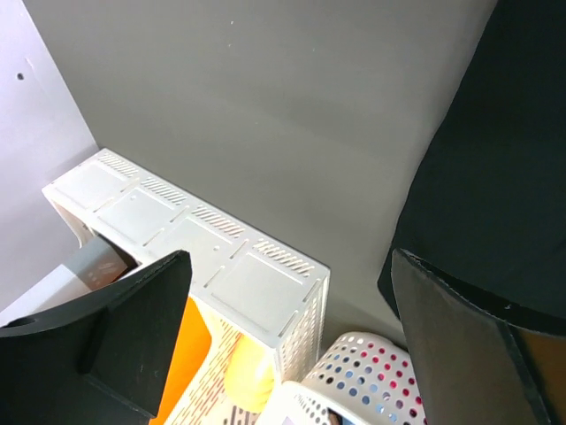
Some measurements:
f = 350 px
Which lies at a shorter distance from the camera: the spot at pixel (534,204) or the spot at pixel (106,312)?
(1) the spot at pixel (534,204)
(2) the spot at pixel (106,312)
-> 2
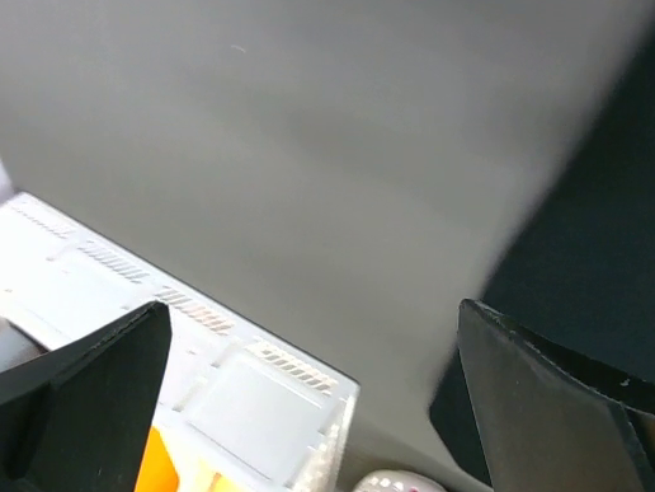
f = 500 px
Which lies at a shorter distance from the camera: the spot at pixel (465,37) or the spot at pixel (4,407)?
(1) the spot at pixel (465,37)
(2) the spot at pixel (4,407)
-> 2
